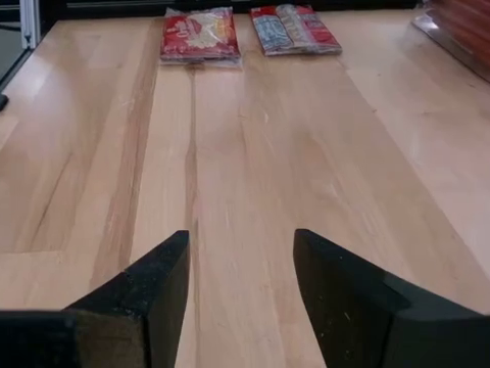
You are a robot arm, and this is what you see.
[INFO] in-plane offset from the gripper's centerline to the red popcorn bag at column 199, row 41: 2.5 cm to the left, 8.1 cm up.
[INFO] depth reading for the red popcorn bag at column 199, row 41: 44.0 cm.
